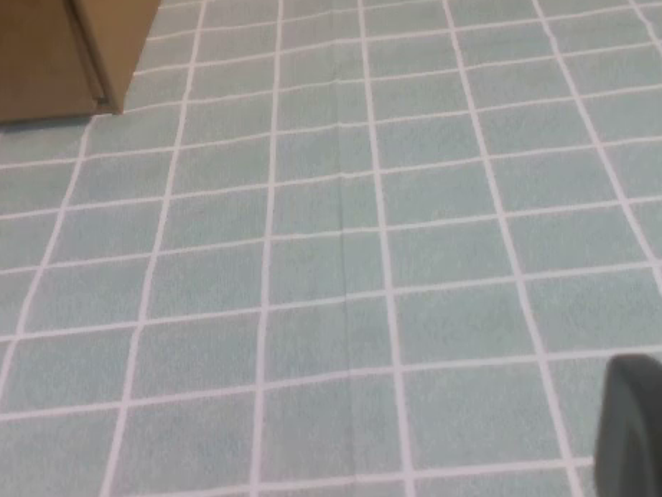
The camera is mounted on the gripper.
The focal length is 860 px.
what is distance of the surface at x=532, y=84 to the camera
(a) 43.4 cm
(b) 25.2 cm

(a) 43.4 cm

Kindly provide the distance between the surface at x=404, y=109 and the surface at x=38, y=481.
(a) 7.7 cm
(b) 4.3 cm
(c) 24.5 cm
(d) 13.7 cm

(c) 24.5 cm

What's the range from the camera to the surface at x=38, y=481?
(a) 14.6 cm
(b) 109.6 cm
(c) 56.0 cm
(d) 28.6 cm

(d) 28.6 cm

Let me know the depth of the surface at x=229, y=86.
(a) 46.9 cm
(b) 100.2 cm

(a) 46.9 cm

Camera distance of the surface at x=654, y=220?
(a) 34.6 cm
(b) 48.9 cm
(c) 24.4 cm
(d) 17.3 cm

(a) 34.6 cm

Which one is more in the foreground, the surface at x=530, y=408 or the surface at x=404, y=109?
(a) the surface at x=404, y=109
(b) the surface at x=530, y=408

(b) the surface at x=530, y=408

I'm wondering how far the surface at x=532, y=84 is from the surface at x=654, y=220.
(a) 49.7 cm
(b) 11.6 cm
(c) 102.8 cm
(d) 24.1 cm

(b) 11.6 cm

